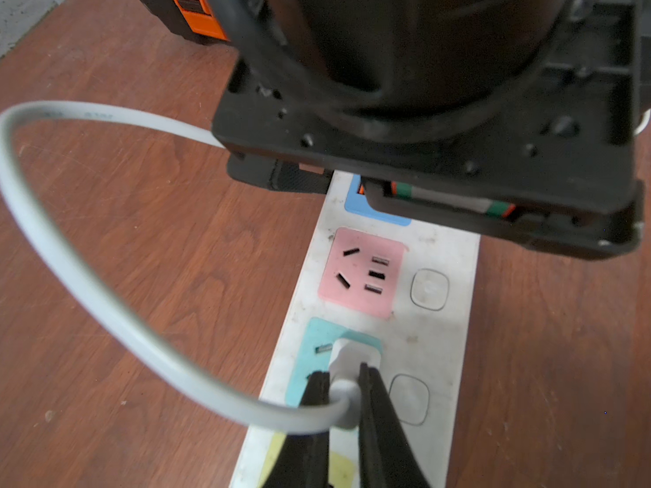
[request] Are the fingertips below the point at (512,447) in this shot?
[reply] no
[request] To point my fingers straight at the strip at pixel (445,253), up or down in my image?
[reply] up
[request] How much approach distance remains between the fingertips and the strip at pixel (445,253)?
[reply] ~5.5 cm
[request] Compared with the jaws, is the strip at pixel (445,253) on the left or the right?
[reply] right
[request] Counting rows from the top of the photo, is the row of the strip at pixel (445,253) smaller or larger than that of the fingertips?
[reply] smaller
